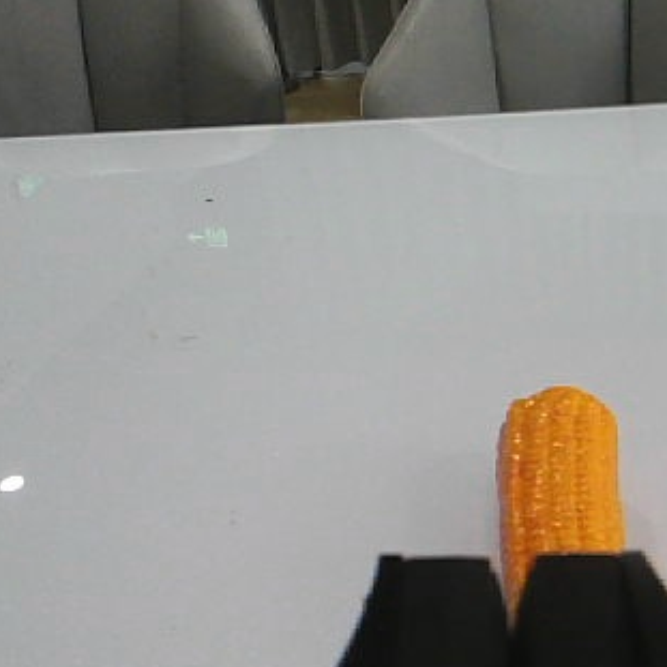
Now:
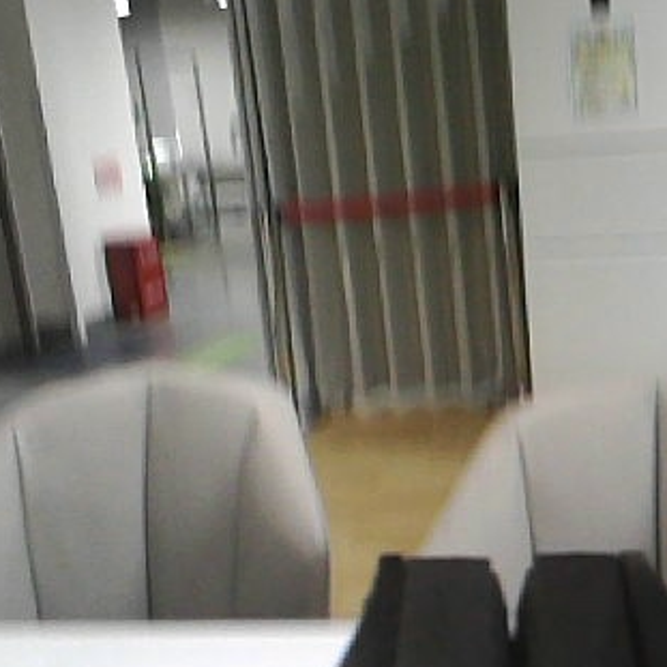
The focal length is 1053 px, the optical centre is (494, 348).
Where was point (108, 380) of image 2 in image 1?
out of view
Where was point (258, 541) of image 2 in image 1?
[206, 73]
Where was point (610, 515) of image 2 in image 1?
[577, 19]
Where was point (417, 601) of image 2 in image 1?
on the gripper
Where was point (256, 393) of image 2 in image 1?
out of view
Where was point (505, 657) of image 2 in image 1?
on the gripper
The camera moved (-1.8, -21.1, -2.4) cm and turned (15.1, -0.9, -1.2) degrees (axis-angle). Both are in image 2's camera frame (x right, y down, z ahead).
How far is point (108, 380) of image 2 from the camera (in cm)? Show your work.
Same point in image 1: out of view, so can't triangulate
Estimated depth: about 131.0 cm
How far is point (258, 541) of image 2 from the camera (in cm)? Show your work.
Same point in image 1: (206, 73)
Lens distortion: small
Without the rotation = (206, 73) rotated by (-15.1, 0.9, 1.2) degrees = (236, 352)
Disparity in y = 352 - 541 = -189 px
Pixels from centre = 352 - 348 = 4 px
Depth = (focal length * move down - pixels from centre * move ahead) / disparity = (1053 * (-21.1) - 4 * (-2.4)) / (-189) = (-22218.3 - (-9.6)) / (-189) = -22208.7 / (-189) = 117.5 cm
